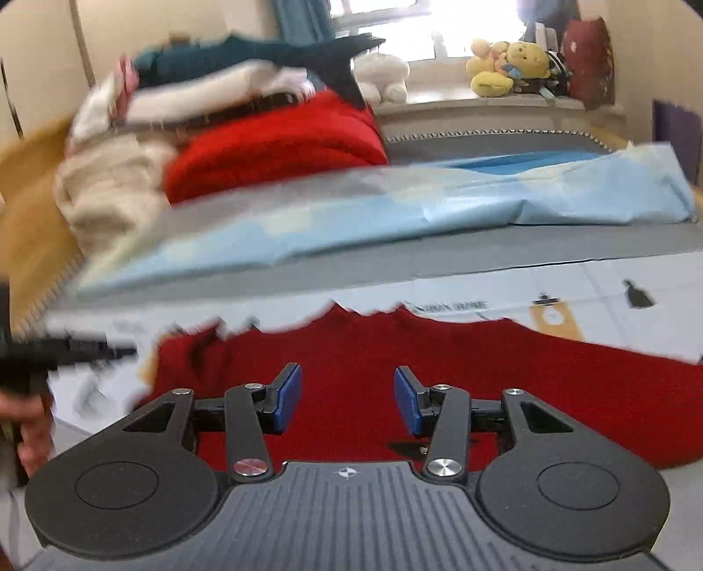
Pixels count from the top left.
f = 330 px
**Question:** Is the surface at column 257, row 196 in excess of 30 centimeters from the lens?
[A] Yes [B] No
**Answer:** A

**Question:** Need to know the nearer one: the surface at column 487, row 286 or the surface at column 561, row 67.
[A] the surface at column 487, row 286 [B] the surface at column 561, row 67
**Answer:** A

**Question:** Quick one: depth of the surface at column 531, row 384?
[A] 30.6 centimeters [B] 48.2 centimeters
**Answer:** A

**Question:** Can you estimate how far the surface at column 531, row 384 is from the surface at column 396, row 39?
[A] 343.0 centimeters [B] 199.8 centimeters [C] 589.0 centimeters
**Answer:** B

**Question:** How far from the camera would you say the surface at column 259, row 166 is?
[A] 39.0 centimeters [B] 70.6 centimeters [C] 127.8 centimeters [D] 21.6 centimeters
**Answer:** B

**Question:** What distance is there between the surface at column 451, row 214 and the surface at column 257, row 196?
[A] 24.4 centimeters [B] 46.3 centimeters [C] 87.8 centimeters
**Answer:** B

